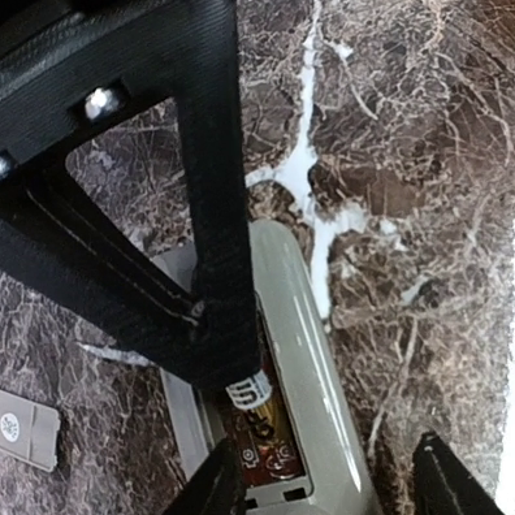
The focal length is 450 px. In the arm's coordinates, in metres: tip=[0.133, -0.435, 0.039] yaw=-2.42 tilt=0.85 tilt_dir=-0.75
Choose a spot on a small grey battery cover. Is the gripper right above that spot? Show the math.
Small grey battery cover: pixel (11, 423)
Spot straight below the gripper: (333, 453)
Gap right in the picture ~ -0.123 m
Gap up in the picture ~ -0.004 m
Picture right, in the arm's axes = (cos(yaw), sin(yaw)) = (cos(-2.42), sin(-2.42)) = (-0.751, -0.661)
Picture up, in the arm's axes = (-sin(yaw), cos(yaw)) = (0.661, -0.751)
Move = gap right * picture right + gap up * picture up = -0.123 * (-0.751, -0.661) + (-0.004) * (0.661, -0.751) = (0.090, 0.084) m
Goal = tip + move = (0.133, -0.435) + (0.090, 0.084) = (0.223, -0.351) m
Length of the move = sqrt(0.090**2 + 0.084**2) = 0.123 m
Lined up (within 0.02 m)? 0.123 >= 0.02, so no
